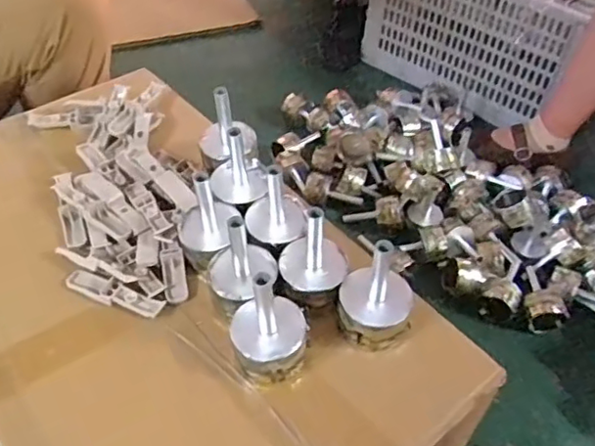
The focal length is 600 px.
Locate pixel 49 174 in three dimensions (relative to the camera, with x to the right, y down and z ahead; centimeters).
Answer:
(-27.9, -5.4, 66.5)

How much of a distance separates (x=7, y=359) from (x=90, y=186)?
200 millimetres

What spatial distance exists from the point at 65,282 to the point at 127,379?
12.6 centimetres

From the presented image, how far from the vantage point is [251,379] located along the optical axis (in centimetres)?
50.1

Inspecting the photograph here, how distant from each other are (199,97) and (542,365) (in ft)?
3.527

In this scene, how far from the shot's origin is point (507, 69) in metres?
1.311

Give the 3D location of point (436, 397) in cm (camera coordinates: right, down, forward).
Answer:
(11.4, 14.3, 49.1)

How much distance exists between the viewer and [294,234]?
57.7cm

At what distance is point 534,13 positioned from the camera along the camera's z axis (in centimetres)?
118.5

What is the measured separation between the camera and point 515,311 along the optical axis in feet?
3.126

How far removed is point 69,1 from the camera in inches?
30.83

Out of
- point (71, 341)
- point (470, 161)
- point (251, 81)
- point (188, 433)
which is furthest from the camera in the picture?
point (251, 81)

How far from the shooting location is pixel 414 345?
52.0 centimetres

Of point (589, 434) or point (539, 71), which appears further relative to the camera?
point (539, 71)

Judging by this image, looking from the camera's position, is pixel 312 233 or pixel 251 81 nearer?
pixel 312 233

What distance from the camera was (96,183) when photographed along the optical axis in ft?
2.071

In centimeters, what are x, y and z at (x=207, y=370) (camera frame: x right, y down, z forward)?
(-7.7, 12.6, 51.0)

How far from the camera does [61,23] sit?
77.5 centimetres

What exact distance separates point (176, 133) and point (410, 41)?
0.911 meters

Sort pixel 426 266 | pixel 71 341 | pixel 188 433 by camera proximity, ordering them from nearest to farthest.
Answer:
pixel 188 433 < pixel 71 341 < pixel 426 266

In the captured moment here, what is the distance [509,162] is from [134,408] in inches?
36.80

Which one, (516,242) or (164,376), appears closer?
(164,376)

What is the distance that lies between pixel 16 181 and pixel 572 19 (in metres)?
1.024
